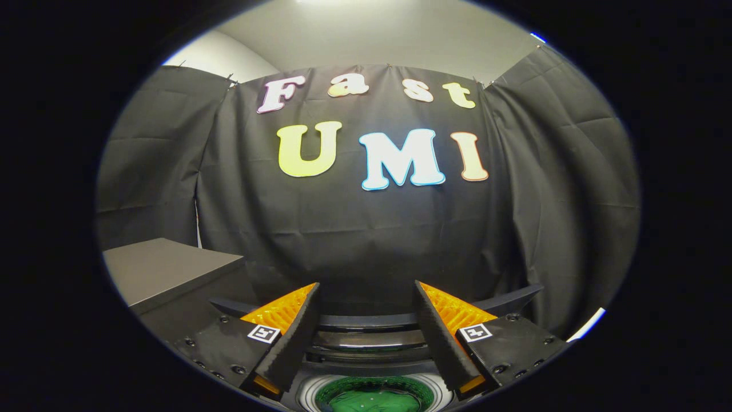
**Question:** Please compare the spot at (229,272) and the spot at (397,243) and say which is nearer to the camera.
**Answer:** spot at (229,272)

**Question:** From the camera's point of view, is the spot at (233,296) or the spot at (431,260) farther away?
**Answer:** spot at (431,260)

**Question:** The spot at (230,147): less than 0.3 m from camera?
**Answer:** No

